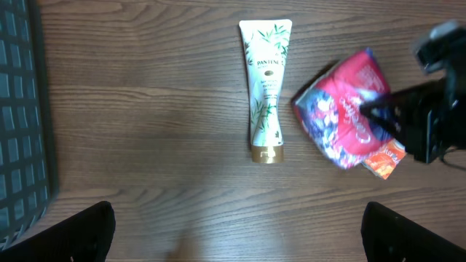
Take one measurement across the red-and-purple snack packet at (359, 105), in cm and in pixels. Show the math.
Real size ≈ 12.4 cm
Edge pixels: (312, 137), (389, 87)
Size in the image = √((389 − 312)² + (137 − 87)²) = 92 px
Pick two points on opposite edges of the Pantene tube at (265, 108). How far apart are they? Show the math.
Real size ≈ 20.9 cm
Edge pixels: (265, 20), (265, 162)
Size in the image = 162 − 20 = 142 px
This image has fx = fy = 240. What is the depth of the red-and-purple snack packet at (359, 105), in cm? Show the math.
Distance from the camera = focal length × real size ÷ size in the image = 240 × 12.4 ÷ 92 = 32.3 cm
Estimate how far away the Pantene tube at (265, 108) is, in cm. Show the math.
Distance from the camera = focal length × real size ÷ size in the image = 240 × 20.9 ÷ 142 = 35.3 cm
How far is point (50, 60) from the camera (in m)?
0.35
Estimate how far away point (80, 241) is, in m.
0.08
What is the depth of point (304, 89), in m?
0.38
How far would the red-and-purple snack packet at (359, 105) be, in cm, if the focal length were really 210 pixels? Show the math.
Distance from the camera = focal length × real size ÷ size in the image = 210 × 12.4 ÷ 92 = 28.3 cm
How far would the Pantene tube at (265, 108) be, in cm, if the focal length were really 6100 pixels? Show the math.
Distance from the camera = focal length × real size ÷ size in the image = 6100 × 20.9 ÷ 142 = 897.8 cm
